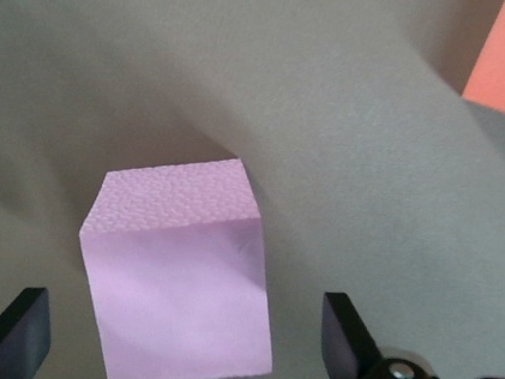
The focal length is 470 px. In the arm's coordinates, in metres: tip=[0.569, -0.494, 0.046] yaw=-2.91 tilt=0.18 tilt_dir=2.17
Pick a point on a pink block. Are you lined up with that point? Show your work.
Pink block: pixel (170, 236)
Going straight down, the gripper lands at: (186, 315)
Offset right in the image: about -0.003 m
Offset up in the image: about 0.034 m
Image right, in the arm's axes = (cos(yaw), sin(yaw)) = (cos(-2.91), sin(-2.91)) = (-0.973, -0.230)
Image up, in the arm's axes = (-sin(yaw), cos(yaw)) = (0.230, -0.973)
Move = offset right * image right + offset up * image up = -0.003 * (-0.973, -0.230) + 0.034 * (0.230, -0.973) = (0.011, -0.032) m
Goal = tip + move = (0.569, -0.494) + (0.011, -0.032) = (0.580, -0.526) m
Length of the move = sqrt(0.011^2 + (-0.032)^2) = 0.034 m
Lined up (within 0.02 m)? 0.034 >= 0.02, so no
